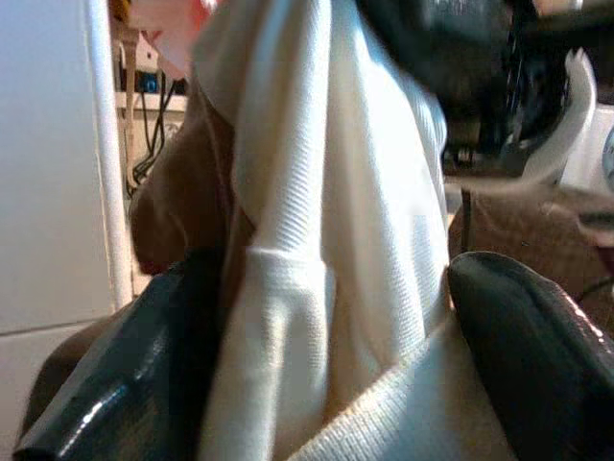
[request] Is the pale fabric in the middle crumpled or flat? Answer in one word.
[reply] Crumpled
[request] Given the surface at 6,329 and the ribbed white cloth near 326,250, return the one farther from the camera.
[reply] The surface at 6,329.
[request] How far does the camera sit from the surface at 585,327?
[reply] 6.1 centimetres.
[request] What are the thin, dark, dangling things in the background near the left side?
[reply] Black cables
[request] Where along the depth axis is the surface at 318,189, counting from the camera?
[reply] 7.4 centimetres.
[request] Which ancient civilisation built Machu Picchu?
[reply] The Inca built Machu Picchu.
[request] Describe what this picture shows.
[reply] A close-up of a draped, ribbed white cloth between dark gripper fingers, with brown material, cables and other blurry items behind it.
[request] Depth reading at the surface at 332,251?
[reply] 7.7 centimetres.
